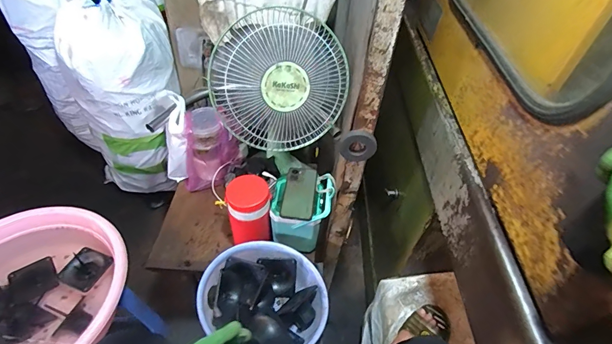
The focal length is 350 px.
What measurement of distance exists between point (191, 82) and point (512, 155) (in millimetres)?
983

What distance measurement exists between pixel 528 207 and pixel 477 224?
0.359 feet

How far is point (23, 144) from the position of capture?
5.529 feet

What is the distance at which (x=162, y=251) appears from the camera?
3.006ft

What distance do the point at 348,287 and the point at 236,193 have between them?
28.76 inches

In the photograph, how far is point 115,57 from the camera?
101.7 cm

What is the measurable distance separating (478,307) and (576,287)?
0.610ft

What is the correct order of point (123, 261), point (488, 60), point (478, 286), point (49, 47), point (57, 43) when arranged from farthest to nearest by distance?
1. point (49, 47)
2. point (57, 43)
3. point (123, 261)
4. point (488, 60)
5. point (478, 286)

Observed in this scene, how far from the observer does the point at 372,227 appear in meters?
1.31

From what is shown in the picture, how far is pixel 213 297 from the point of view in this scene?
2.404ft

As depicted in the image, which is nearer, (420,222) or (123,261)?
(123,261)

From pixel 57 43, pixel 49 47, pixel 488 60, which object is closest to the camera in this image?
pixel 488 60

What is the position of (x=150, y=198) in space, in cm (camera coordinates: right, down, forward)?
(-71.7, 12.0, 157.3)

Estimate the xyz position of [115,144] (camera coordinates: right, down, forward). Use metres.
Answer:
(-0.712, -0.104, 1.260)

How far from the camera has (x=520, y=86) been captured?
0.53 m

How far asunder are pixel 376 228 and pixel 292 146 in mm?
544

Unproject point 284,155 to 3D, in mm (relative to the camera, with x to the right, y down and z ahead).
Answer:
(-67, -52, 1060)

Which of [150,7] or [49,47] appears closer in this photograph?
[150,7]

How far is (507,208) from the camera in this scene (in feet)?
1.76

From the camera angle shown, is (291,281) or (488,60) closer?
(488,60)

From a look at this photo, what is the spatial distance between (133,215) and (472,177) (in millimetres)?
1565

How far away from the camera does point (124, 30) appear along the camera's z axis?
3.403ft

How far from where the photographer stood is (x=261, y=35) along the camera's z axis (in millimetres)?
781
